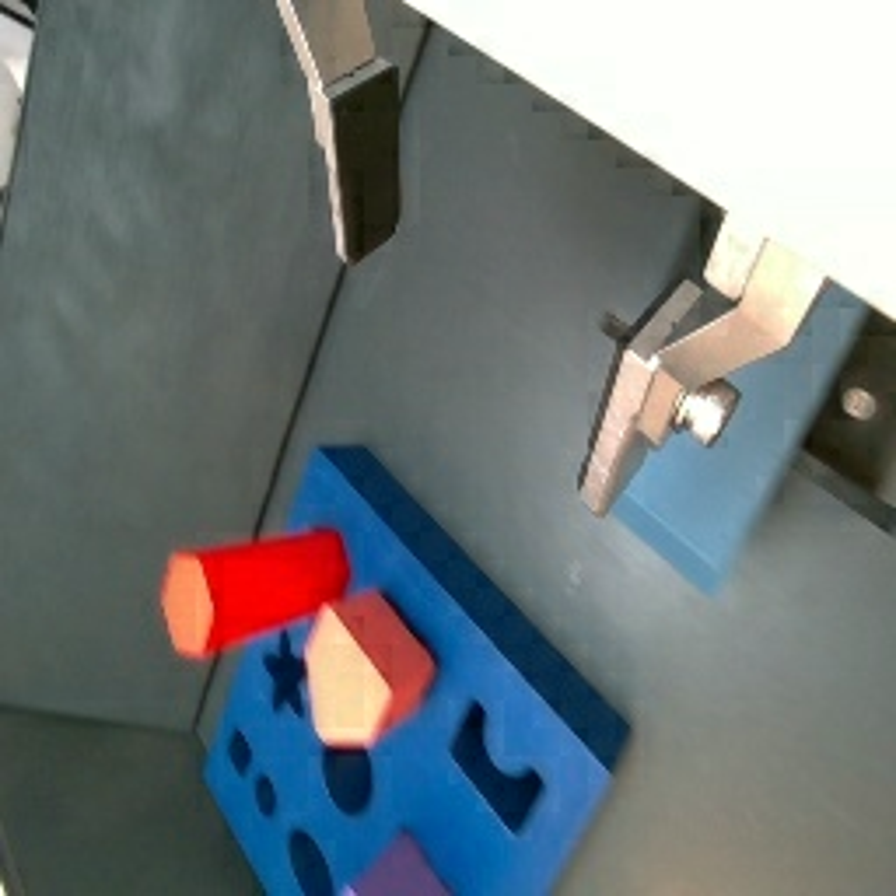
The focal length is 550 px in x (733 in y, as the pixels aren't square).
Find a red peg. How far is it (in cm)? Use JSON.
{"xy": [215, 600], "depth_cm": 27.0}
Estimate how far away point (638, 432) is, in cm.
11.7
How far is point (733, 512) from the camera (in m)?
0.192
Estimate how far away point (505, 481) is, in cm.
34.6
